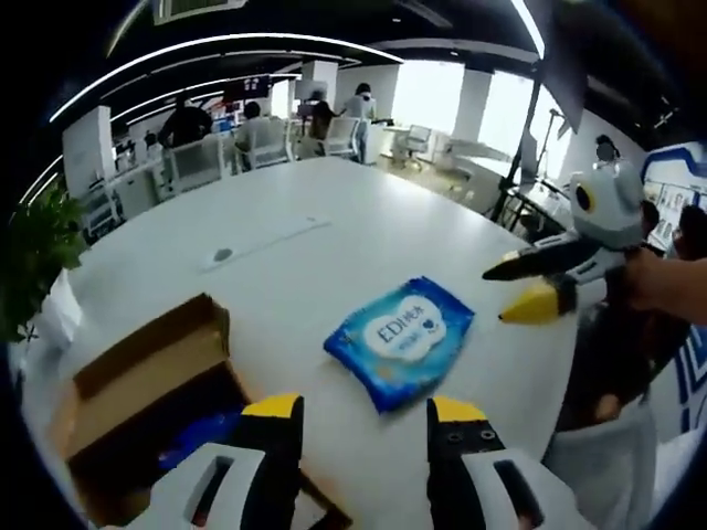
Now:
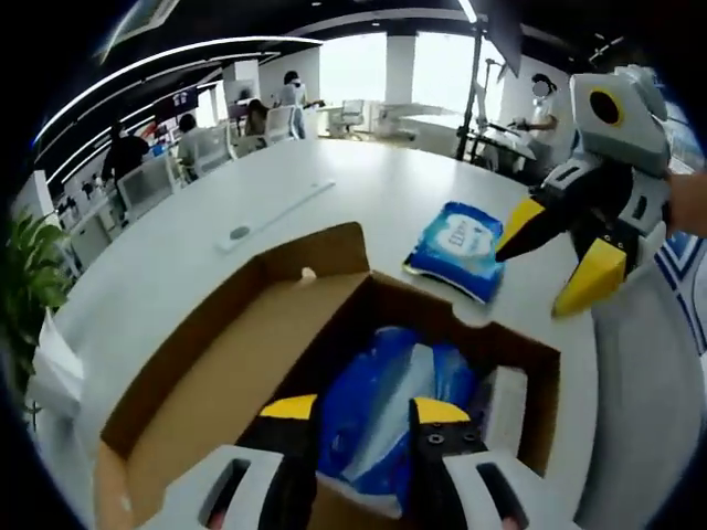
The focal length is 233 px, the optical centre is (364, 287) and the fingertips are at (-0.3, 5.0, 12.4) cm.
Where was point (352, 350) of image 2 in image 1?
[213, 409]
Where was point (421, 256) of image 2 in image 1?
[332, 344]
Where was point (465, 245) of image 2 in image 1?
[394, 343]
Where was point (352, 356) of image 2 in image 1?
[212, 412]
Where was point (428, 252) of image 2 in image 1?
[340, 342]
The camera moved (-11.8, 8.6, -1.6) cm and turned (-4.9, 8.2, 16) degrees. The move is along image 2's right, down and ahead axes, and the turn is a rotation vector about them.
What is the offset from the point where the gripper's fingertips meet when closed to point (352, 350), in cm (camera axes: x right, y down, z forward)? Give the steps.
In image 1: (213, 409)
Lens distortion: too large to triangulate
Estimated depth ≈ 16.9 cm
Right of the camera = (x − centre x) × depth ÷ focal length = (352 − 364) × 16.9 ÷ 233 = -0.9 cm
Down from the camera = (y − centre y) × depth ÷ focal length = (350 − 287) × 16.9 ÷ 233 = 4.6 cm
From the fingertips = (right, down, depth) − fingertips = (-0.9, 4.6, 16.9) − (-0.3, 5.0, 12.4) = (-0.6, -0.4, 4.5) cm
Between the fingers? no
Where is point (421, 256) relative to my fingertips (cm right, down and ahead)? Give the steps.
In image 1: (332, 344)
Lens distortion: small
Corrected for the turn = (332, 344) rotated by (4.9, -8.2, -16) degrees = (313, 336)
Disparity in x = 313 − 421 = -108 px
Pixels from centre = 313 − 364 = -51 px
Depth = (focal length × move right − pixels from centre × move ahead) ÷ disparity = (233 × (-11.8) − (-51) × (-1.6)) ÷ (-108) = (-2749.4 − 81.6) ÷ (-108) = -2831 ÷ (-108) = 26.2 cm
Right of the camera = (x − centre x) × depth ÷ focal length = (421 − 364) × 26.2 ÷ 233 = 6.4 cm
Down from the camera = (y − centre y) × depth ÷ focal length = (256 − 287) × 26.2 ÷ 233 = -3.5 cm
From the fingertips = (right, down, depth) − fingertips = (6.4, -3.5, 26.2) − (-0.3, 5.0, 12.4) = (6.7, -8.5, 13.8) cm
Between the fingers? no
